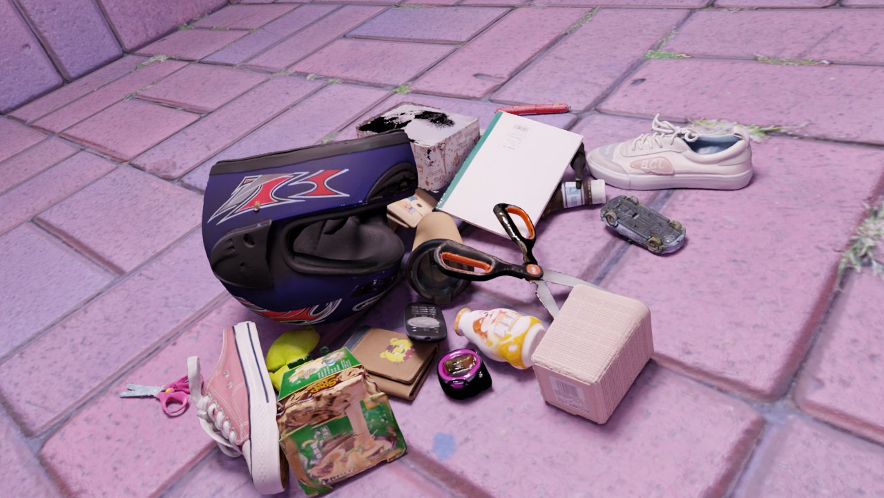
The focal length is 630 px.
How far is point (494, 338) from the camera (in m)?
0.720
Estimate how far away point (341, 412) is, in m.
0.647
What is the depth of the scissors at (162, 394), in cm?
86.6
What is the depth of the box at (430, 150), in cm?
108.3
